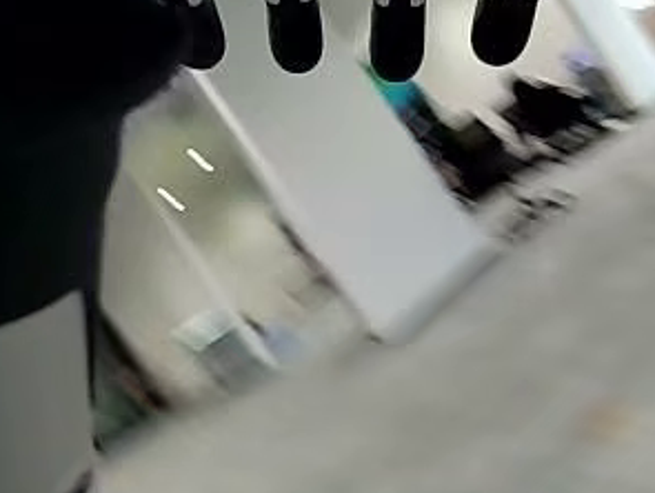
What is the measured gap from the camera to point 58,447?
84 mm

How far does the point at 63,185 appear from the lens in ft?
0.23

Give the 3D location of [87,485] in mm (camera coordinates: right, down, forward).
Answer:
(-32, 32, 95)

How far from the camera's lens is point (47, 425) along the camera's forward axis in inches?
3.20

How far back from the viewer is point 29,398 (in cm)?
7.8

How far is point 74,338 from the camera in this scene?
81 mm

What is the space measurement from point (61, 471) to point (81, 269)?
27 millimetres

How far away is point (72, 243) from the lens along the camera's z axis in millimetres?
75

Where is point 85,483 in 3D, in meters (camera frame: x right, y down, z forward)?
(-0.033, 0.032, 0.094)

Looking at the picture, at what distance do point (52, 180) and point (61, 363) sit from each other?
0.075ft

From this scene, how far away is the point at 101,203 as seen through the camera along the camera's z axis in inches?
3.07

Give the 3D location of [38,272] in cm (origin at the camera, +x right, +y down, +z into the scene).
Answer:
(-3.0, 0.3, 7.3)

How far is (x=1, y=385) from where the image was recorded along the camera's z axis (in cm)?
7.6

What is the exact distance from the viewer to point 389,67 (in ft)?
0.67
